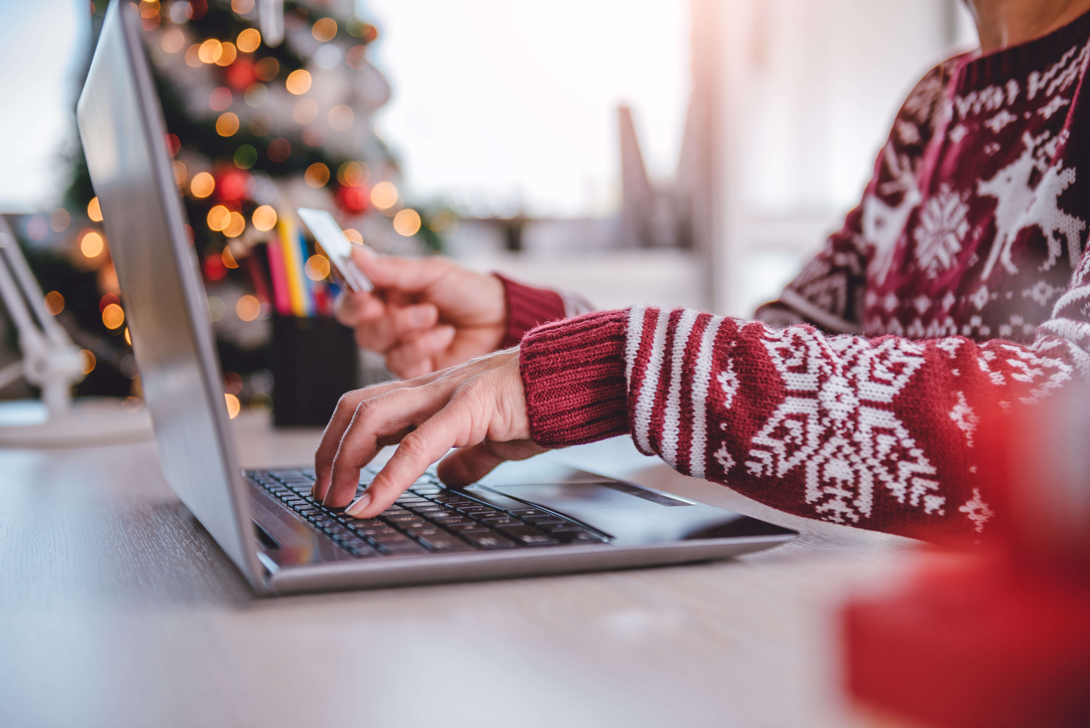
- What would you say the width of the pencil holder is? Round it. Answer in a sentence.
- The real-world width of the pencil holder is close to 8 cm.
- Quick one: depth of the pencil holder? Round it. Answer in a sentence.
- The depth at the pencil holder is 107 cm.
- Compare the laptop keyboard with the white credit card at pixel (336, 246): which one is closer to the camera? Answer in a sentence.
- From the camera's viewpoint, the closer of the laptop keyboard and the white credit card at pixel (336, 246) is the laptop keyboard.
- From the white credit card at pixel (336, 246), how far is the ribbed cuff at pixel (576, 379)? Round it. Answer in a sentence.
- The direct distance between the white credit card at pixel (336, 246) and the ribbed cuff at pixel (576, 379) works out to 37 cm.
